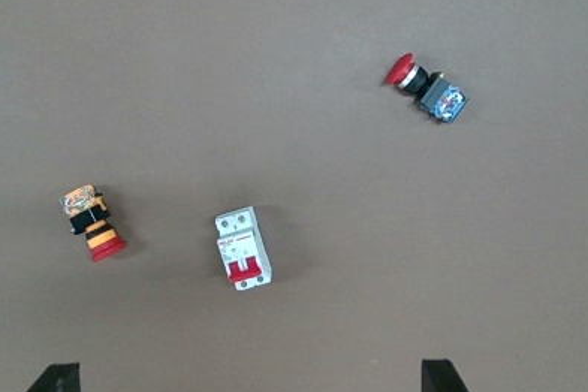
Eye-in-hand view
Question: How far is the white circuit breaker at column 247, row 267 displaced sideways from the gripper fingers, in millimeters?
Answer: Left: 25 mm.

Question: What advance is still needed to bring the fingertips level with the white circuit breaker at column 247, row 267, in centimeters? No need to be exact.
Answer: 39 cm.

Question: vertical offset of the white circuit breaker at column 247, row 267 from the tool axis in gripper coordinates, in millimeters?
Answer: Down: 88 mm.

